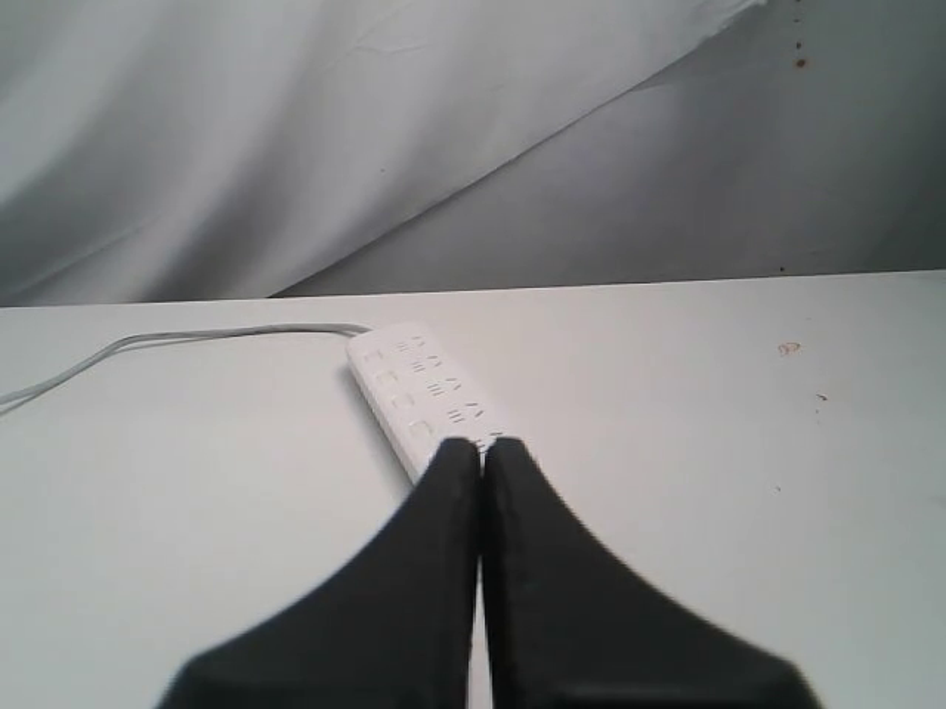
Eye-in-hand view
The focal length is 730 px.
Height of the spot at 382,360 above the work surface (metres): 0.027
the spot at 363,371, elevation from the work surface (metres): 0.026
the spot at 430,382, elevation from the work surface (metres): 0.027
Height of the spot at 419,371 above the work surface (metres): 0.026
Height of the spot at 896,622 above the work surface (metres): 0.000
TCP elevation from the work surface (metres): 0.202
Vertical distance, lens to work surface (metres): 0.283
